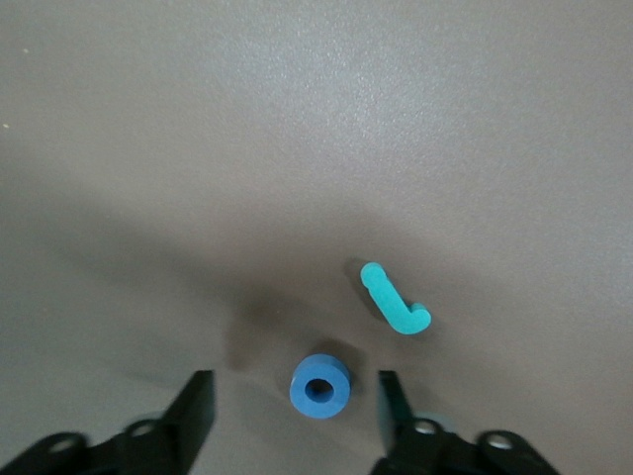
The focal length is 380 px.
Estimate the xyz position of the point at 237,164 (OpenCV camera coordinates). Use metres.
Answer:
(-0.031, -0.029, 0.147)

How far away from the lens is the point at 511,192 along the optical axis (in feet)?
0.479

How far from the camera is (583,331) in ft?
0.507

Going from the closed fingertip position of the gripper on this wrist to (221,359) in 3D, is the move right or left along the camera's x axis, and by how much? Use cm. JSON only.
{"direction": "left", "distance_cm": 3.1}

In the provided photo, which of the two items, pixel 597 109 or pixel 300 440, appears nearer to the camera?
pixel 597 109

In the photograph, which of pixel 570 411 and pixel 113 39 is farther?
pixel 570 411

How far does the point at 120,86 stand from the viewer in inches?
5.62

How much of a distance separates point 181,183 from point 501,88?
0.126 meters

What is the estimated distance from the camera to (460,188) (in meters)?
0.146

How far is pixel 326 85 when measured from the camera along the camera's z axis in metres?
0.141

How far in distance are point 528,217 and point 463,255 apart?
0.094 feet

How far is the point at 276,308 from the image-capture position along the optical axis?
0.156 meters

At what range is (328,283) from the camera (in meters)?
0.154

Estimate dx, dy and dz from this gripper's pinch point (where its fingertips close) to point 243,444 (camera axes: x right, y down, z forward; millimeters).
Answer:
(-23, 27, 3)

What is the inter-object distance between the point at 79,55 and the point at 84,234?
6.7 cm

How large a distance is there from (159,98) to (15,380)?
0.446ft

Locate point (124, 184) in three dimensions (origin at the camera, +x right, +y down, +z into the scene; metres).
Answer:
(-0.076, -0.022, 0.149)

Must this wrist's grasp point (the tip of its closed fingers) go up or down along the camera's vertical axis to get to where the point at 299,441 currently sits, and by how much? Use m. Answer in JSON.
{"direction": "down", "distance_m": 0.025}

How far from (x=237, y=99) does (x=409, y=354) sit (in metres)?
0.122

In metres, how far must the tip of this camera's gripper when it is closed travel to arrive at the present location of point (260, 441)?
0.030

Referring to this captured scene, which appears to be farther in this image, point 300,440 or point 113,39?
point 300,440

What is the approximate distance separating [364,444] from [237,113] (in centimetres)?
14.7

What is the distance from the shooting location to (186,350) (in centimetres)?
16.0

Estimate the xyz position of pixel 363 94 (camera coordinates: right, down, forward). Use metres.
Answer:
(0.016, -0.054, 0.141)

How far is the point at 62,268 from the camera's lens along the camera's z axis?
155 mm
